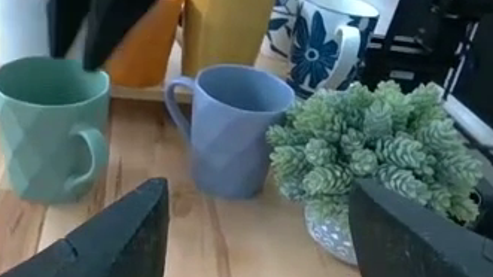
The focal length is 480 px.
Operator: Which direction, left or right, would the potted spiky plant travel in this view if relocated farther from the gripper on the same side?
Robot: Right
Operator: Answer false or true: the potted spiky plant is to the right of the yellow mug at <227, 3>.
Robot: True
Operator: If the arm adds an item to the right end of the row formed by the blue-grey mug at <237, 160> and the green mug at <51, 127>, which one does it go next to, the blue-grey mug at <237, 160> or the green mug at <51, 127>?
Robot: The blue-grey mug
Operator: Which way, rightward or leftward in the camera's view, must the blue-grey mug at <237, 160> be slid to knock into the green mug at <51, 127>?
Robot: Leftward
Operator: To shift a digital zoom from framing the orange mug at <137, 66> to framing the yellow mug at <227, 3>, which horizontal direction must the view pan in the image, right or left?
Robot: Right
Operator: In a NumPy image array indexed as img[row, col] with row 0 at the top, is the row index of the orange mug at <137, 66> larger than that of the potted spiky plant?
Robot: No
